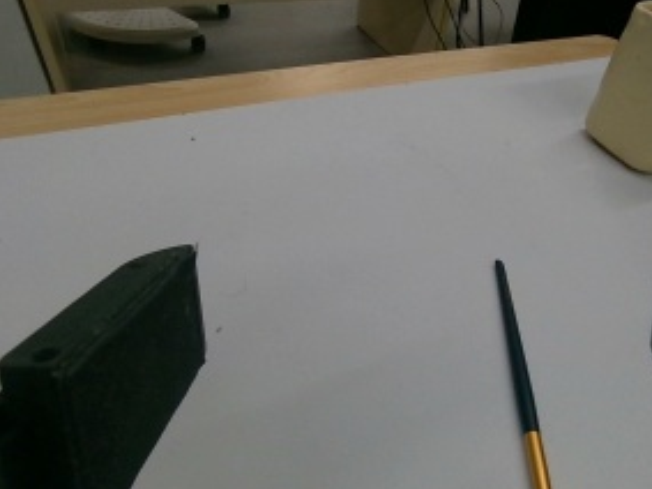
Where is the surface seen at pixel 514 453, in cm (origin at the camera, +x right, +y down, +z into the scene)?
(8.3, 9.2, 21.4)

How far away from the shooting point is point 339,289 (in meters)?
0.278

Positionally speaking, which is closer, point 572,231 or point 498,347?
point 498,347

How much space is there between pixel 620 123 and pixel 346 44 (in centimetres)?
175.9

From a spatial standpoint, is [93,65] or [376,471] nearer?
[376,471]

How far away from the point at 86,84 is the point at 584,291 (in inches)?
66.84

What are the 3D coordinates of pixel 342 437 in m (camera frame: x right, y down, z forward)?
(0.007, 0.083, 0.218)

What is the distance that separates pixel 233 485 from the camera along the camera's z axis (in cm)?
20.3

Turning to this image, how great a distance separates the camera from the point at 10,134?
15.62 inches

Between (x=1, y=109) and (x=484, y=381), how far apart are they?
421 millimetres

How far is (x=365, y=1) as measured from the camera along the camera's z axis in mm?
2024

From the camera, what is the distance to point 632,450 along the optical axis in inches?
8.46

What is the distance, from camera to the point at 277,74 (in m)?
0.492

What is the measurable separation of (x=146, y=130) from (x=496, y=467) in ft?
1.057

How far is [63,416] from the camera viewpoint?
0.062 metres

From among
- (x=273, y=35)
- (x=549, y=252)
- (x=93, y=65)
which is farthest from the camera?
(x=273, y=35)

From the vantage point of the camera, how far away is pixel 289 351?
0.248m

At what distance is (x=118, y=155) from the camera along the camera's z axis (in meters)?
0.356

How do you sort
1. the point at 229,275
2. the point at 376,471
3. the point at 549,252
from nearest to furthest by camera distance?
1. the point at 376,471
2. the point at 229,275
3. the point at 549,252

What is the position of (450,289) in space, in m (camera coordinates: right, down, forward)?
(0.071, 0.026, 0.281)

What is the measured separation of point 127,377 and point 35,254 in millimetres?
250

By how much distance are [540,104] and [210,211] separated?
320 millimetres

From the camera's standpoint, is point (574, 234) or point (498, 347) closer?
point (498, 347)
